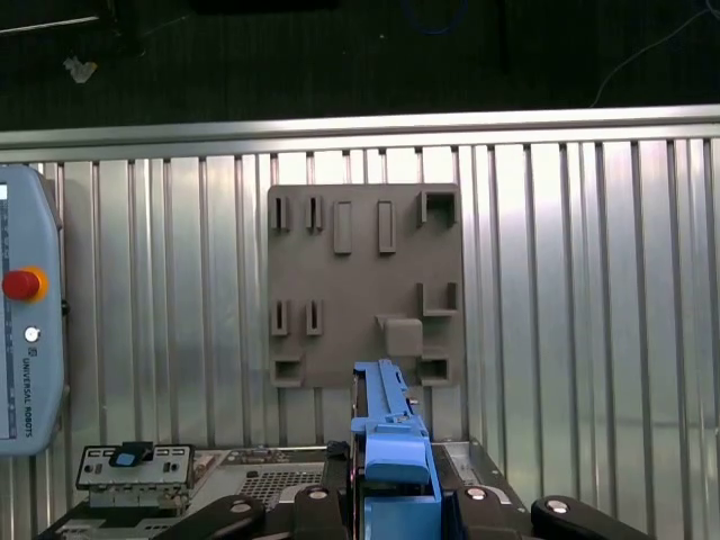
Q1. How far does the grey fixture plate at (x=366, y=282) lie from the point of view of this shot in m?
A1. ~0.476 metres.

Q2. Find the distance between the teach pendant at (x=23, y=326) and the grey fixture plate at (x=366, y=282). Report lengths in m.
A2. ~0.350 metres.

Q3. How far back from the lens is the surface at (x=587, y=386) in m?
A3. ~0.486 metres.

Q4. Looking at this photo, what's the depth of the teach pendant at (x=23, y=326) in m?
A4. ~0.443 metres.

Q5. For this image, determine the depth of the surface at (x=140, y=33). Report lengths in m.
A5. ~1.306 metres.

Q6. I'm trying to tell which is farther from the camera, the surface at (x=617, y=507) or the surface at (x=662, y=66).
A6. The surface at (x=662, y=66).

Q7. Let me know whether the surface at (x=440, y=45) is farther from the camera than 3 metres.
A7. No.

